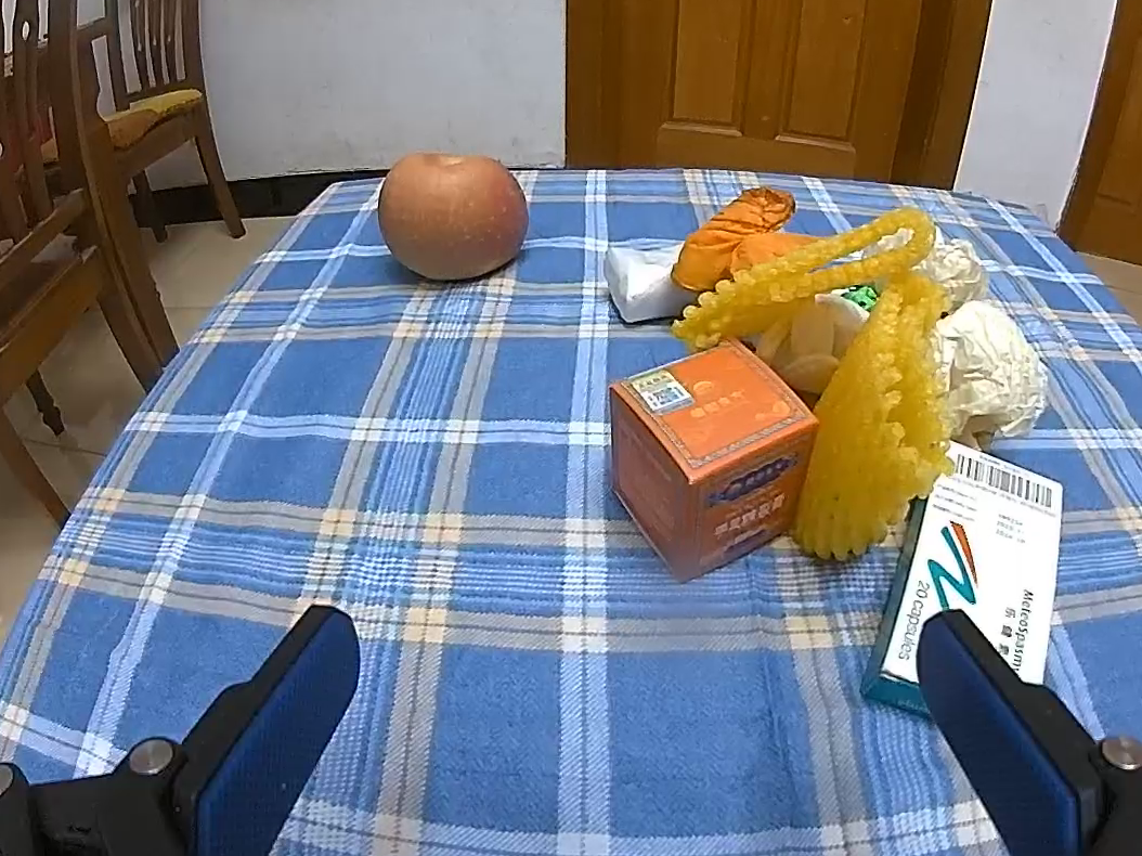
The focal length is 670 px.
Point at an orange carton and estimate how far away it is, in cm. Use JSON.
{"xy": [713, 440], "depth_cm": 17.6}
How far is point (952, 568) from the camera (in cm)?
17.6
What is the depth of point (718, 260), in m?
0.266
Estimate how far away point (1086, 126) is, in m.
1.319
